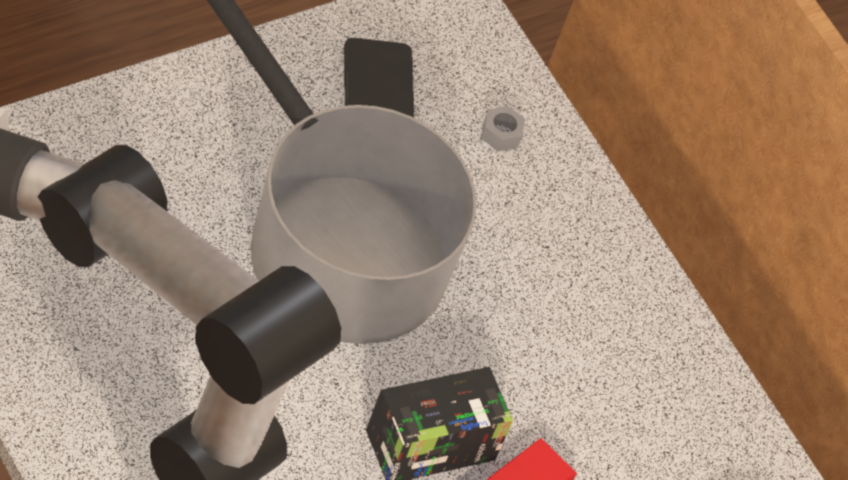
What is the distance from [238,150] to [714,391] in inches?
20.47

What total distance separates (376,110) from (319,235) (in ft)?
0.449

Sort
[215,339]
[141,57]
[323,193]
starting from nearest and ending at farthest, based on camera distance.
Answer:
[215,339] < [323,193] < [141,57]

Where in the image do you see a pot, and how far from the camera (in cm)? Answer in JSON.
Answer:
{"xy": [358, 203], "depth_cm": 325.7}

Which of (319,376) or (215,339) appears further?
(319,376)

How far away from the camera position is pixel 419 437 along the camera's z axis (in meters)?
3.034

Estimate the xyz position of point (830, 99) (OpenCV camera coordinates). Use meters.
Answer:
(0.403, -0.139, 3.311)

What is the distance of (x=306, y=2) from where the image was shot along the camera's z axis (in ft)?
14.241

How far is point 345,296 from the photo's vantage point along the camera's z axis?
3101mm

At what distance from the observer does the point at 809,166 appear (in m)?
3.382

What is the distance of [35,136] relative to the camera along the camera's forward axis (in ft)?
10.586

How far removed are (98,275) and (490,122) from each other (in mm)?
440

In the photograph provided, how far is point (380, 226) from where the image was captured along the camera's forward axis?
10.652 feet

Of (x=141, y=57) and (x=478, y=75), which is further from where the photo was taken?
(x=141, y=57)

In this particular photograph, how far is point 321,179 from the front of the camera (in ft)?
10.709

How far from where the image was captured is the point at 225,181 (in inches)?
127.70

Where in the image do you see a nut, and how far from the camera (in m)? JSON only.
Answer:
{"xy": [499, 136], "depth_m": 3.320}

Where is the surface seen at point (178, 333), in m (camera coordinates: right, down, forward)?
(-0.230, 0.088, 3.132)

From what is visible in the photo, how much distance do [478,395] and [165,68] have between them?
0.496m
